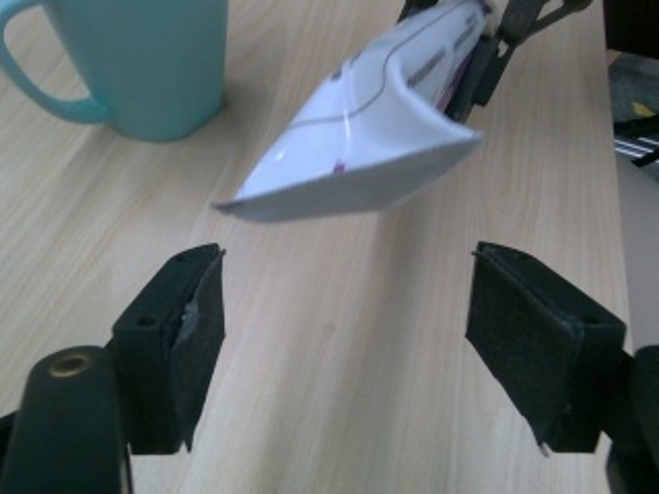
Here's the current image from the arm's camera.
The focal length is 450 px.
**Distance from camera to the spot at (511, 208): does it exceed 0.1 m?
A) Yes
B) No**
A)

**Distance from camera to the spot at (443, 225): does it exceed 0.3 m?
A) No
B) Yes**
A)

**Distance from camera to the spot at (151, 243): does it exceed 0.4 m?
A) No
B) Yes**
A)

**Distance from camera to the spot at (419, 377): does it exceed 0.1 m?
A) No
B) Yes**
B)

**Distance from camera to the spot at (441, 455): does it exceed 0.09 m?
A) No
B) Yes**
B)

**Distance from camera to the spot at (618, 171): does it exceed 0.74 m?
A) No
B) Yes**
A)

